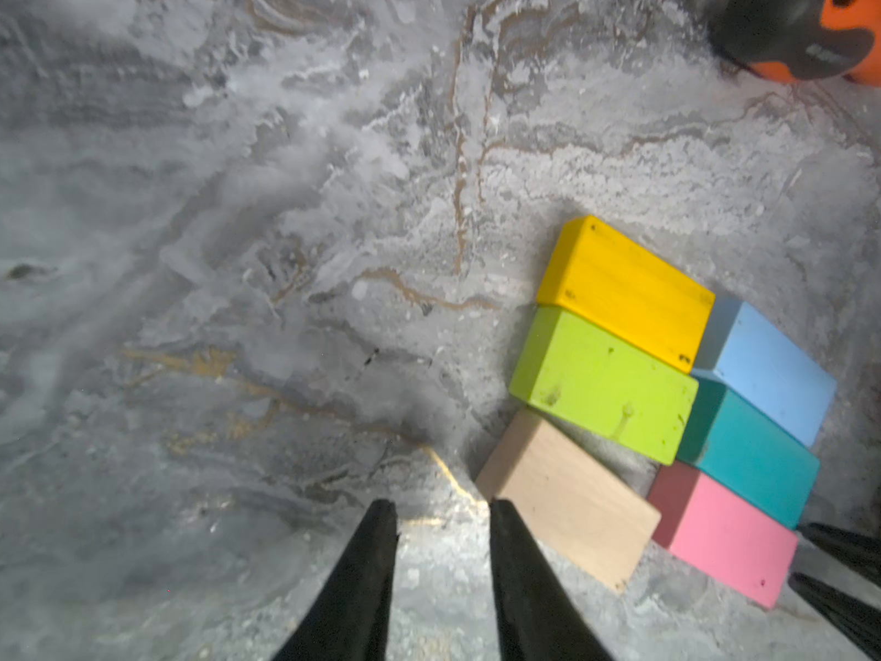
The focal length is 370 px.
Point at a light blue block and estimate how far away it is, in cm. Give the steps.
Location: (747, 356)
Edges: (746, 400), (786, 337)
Apparent size = √((786 - 746)² + (400 - 337)²) = 75 px
Physical size ≈ 2.8 cm
Distance from the camera = focal length × physical size / apparent size = 370 × 2.8 / 75 = 13.8 cm
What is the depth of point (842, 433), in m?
0.173
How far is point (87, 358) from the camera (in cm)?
9.4
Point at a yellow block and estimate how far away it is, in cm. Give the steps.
Location: (608, 281)
Edges: (610, 332), (649, 252)
Apparent size = √((649 - 610)² + (332 - 252)²) = 89 px
Physical size ≈ 2.8 cm
Distance from the camera = focal length × physical size / apparent size = 370 × 2.8 / 89 = 11.6 cm
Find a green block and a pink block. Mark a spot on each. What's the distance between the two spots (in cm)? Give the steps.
Green block: pixel (586, 377), depth ≈ 11.6 cm
Pink block: pixel (714, 531), depth ≈ 13.4 cm
Offset across the image ≈ 7.7 cm
Depth offset = 13.4 - 11.6 = 1.8 cm
Distance = √(offset across the image² + depth offset²) = √(7.7² + 1.8²) = 7.9 cm
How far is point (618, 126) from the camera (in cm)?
13.5
